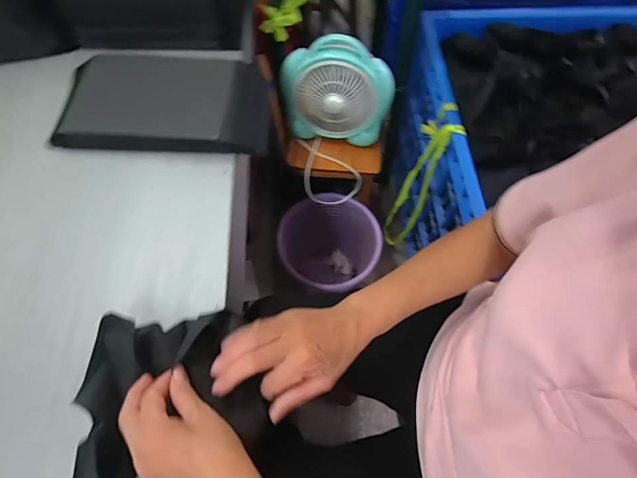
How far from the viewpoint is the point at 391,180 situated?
1306 millimetres

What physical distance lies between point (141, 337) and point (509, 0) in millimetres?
1451

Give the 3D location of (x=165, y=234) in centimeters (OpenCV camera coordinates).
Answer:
(-21.4, -0.6, 53.4)

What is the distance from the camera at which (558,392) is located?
0.751 ft

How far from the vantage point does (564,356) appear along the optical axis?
23.1 cm

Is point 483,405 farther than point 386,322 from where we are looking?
No

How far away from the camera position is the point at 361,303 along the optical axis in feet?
1.388

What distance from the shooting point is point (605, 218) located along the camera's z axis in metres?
0.229

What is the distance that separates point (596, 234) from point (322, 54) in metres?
0.655

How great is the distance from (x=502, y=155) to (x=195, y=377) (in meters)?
0.707

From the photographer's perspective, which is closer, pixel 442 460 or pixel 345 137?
pixel 442 460

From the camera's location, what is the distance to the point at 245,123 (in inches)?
21.79

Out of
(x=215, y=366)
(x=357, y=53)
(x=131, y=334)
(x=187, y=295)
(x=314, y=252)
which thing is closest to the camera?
(x=215, y=366)

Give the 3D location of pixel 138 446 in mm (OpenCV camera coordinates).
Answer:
(-146, 169, 312)

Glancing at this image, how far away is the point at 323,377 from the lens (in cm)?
38.4

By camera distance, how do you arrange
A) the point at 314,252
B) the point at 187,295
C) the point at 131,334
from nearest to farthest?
the point at 131,334 < the point at 187,295 < the point at 314,252

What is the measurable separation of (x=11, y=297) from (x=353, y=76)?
0.688 metres

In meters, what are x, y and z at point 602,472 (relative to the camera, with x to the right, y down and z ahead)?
(0.152, 0.125, 0.198)

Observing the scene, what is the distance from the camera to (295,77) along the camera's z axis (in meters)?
0.783

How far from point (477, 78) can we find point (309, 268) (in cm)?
72.0

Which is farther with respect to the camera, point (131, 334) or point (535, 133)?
point (535, 133)

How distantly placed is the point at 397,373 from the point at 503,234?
291 mm

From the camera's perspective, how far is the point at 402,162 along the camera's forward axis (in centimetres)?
118.8
